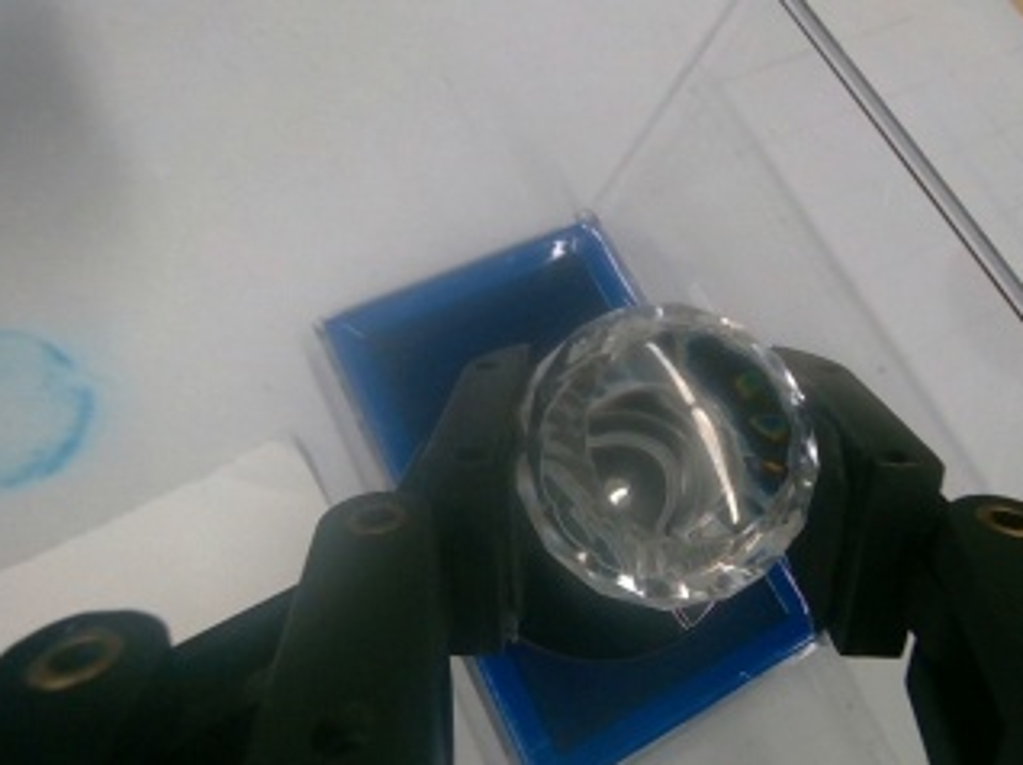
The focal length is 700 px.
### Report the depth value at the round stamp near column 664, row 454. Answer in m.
About 0.091 m from the camera.

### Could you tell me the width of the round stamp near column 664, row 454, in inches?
1.4 in, roughly.

